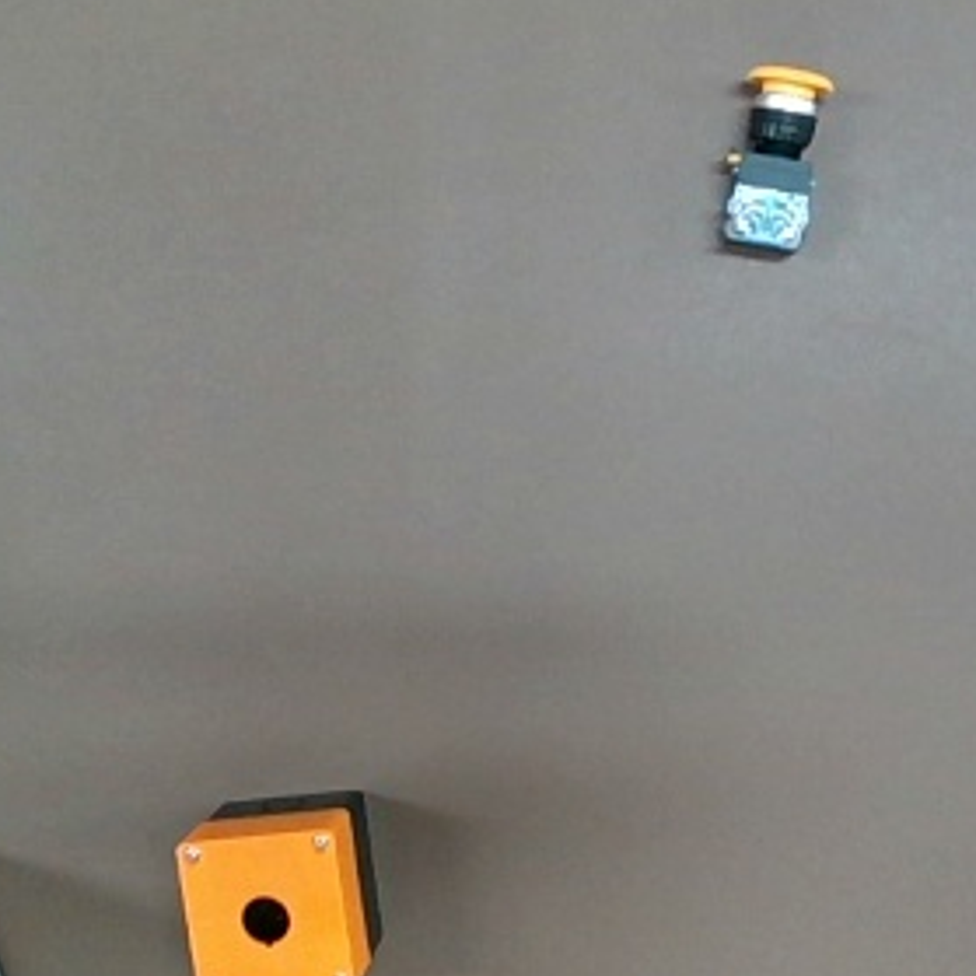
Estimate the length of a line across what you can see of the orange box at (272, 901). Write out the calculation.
Real span ≈ 8.4 cm
Edge pixels: (188, 910), (376, 891)
Span in the image = √((376 − 188)² + (910 − 891)²) = 189 px
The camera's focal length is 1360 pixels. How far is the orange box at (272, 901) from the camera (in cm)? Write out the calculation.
Depth = focal length × real span ÷ span in the image = 1360 × 8.4 ÷ 189 = 60.4 cm
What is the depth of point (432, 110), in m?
0.622
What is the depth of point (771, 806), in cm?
65.3
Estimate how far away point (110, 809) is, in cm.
66.3
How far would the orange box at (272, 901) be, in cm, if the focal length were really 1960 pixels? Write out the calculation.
Depth = focal length × real span ÷ span in the image = 1960 × 8.4 ÷ 189 = 87.1 cm
